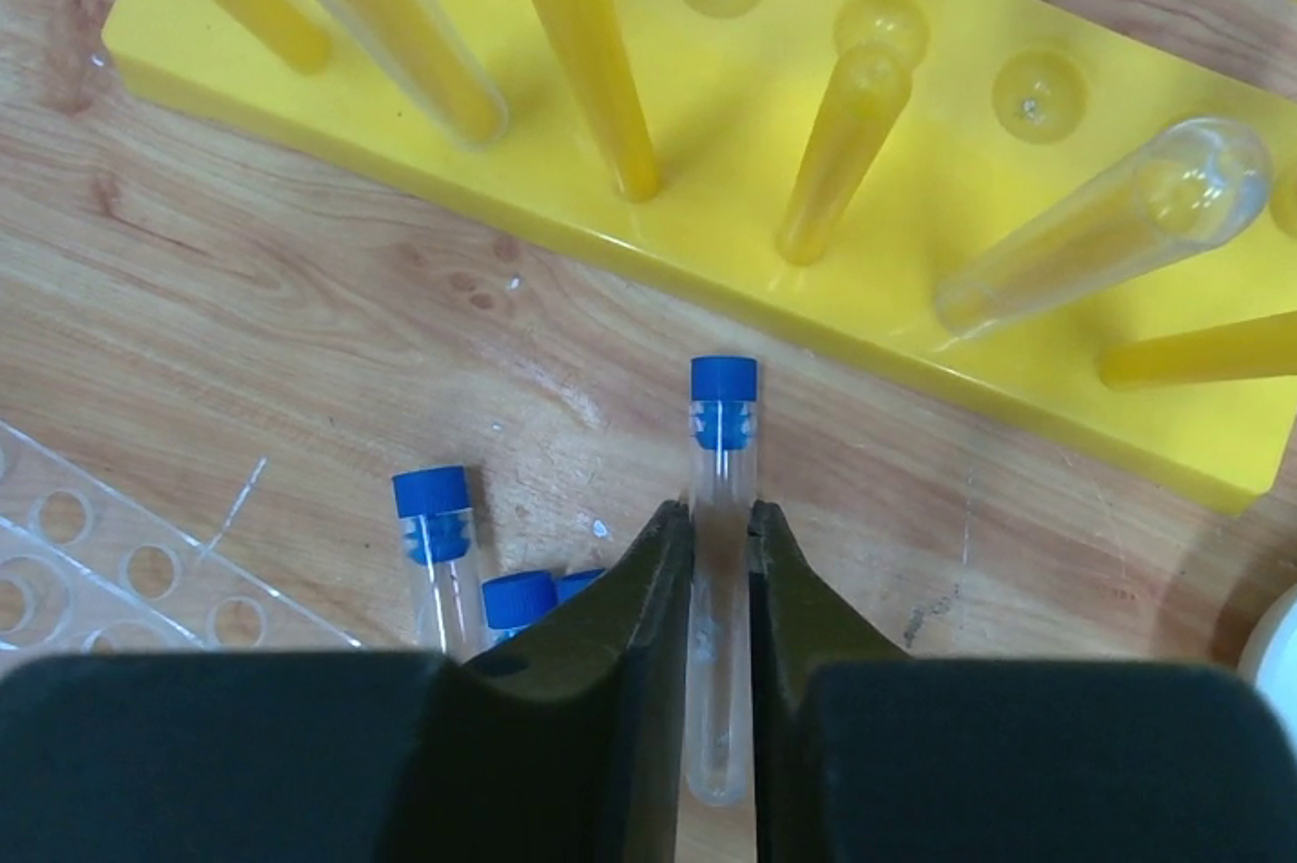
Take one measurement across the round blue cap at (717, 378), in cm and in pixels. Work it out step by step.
Physical span ≈ 1.2 cm
Endpoints: (692, 378), (757, 378)
Span in pixels = 757 - 692 = 65 px
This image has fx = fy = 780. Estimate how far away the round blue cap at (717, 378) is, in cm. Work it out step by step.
Distance from the camera = focal length × physical span / span in pixels = 780 × 1.2 / 65 = 14.4 cm
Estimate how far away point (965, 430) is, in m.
0.16
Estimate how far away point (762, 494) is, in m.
0.15
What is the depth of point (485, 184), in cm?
14.2
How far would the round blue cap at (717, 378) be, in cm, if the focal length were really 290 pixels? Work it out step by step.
Distance from the camera = focal length × physical span / span in pixels = 290 × 1.2 / 65 = 5.4 cm
